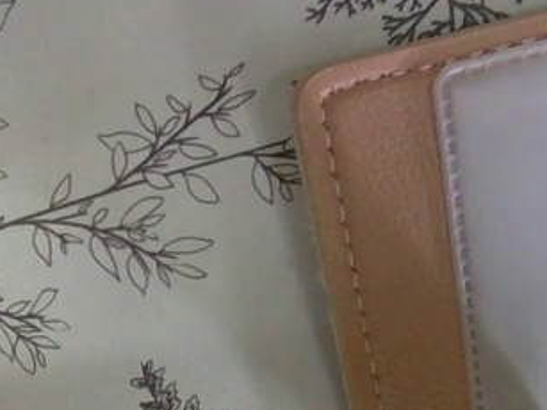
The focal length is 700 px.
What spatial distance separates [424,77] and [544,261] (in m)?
0.03

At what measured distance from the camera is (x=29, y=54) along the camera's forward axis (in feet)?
0.28

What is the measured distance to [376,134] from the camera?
8.5cm

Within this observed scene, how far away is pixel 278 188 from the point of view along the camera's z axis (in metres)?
0.09

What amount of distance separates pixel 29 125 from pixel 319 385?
51 mm

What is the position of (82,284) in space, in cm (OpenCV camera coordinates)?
(-2.5, 1.0, 8.8)

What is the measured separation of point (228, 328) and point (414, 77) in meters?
0.04

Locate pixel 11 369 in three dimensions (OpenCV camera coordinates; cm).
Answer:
(-3.5, 2.2, 8.8)

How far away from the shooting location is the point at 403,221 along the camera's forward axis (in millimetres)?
88

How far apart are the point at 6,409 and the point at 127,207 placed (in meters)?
0.03

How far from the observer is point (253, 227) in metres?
0.09

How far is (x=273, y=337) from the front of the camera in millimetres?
93

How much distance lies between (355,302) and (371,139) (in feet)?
0.07

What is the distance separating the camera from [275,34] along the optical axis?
0.292 ft

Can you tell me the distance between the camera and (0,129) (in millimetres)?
85

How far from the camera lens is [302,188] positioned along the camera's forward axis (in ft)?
0.30

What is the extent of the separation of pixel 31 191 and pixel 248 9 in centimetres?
3.6

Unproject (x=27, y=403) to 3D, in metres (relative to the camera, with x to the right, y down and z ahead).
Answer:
(-0.033, 0.027, 0.089)
